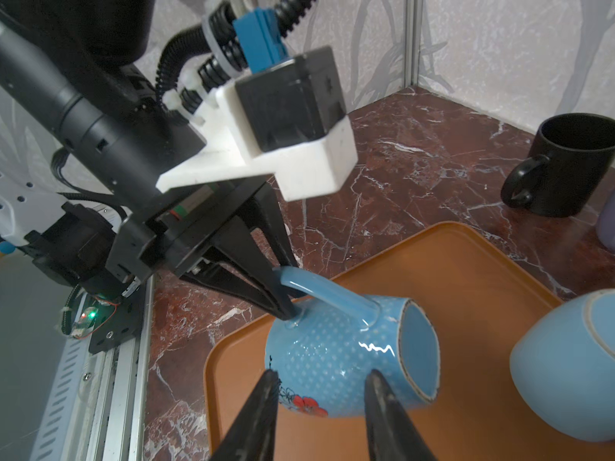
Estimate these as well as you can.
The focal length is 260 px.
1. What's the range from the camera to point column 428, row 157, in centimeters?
48.3 cm.
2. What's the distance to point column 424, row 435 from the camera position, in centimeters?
22.7 cm.
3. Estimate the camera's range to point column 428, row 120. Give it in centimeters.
56.4 cm.
